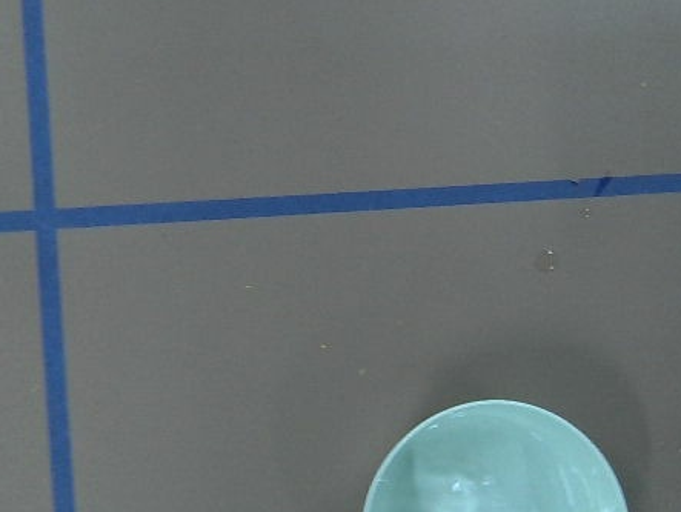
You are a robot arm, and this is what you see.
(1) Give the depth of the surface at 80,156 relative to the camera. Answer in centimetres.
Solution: 36.8 cm.
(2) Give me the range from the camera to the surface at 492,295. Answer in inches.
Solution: Roughly 14.6 in.
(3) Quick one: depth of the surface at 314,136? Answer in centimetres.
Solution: The camera is 37.3 cm from the surface at 314,136.
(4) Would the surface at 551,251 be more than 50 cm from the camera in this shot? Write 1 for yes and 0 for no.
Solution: 0
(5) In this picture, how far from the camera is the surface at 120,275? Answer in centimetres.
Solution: It's about 36.3 cm away.
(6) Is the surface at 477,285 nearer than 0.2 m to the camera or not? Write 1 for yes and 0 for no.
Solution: 0
